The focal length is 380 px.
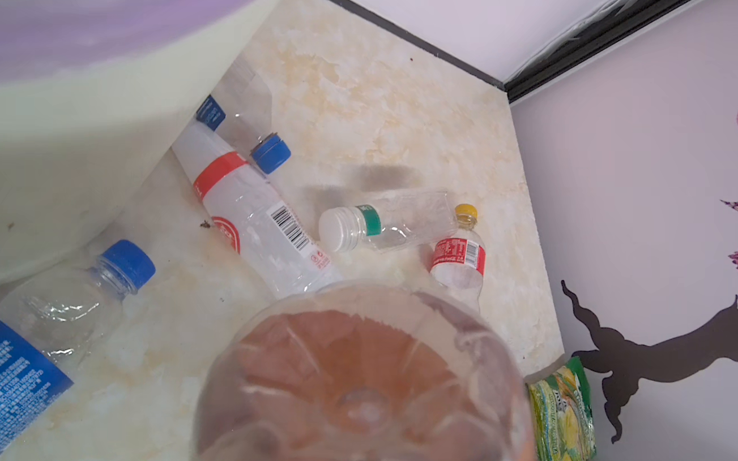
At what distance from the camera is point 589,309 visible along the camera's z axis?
674 mm

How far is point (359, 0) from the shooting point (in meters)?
0.541

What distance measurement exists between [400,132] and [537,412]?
39.7 cm

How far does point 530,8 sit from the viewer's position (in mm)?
624

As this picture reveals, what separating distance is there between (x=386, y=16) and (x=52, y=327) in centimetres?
55.3

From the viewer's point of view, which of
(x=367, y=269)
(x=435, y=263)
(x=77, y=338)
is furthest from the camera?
(x=435, y=263)

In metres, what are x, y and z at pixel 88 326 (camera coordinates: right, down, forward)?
(-0.157, 0.050, 0.212)

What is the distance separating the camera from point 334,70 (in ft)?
1.490

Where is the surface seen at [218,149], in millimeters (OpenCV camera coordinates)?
(-118, -60, 295)

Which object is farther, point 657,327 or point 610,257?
point 610,257

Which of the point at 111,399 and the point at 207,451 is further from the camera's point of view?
the point at 111,399

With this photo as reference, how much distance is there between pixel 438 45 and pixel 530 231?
1.124ft

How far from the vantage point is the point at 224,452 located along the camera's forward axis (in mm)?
76

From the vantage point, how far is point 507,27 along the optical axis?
65.2cm

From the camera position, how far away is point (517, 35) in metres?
0.672

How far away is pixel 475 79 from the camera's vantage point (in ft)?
2.211

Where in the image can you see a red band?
[220,172]

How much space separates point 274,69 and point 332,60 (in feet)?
0.285
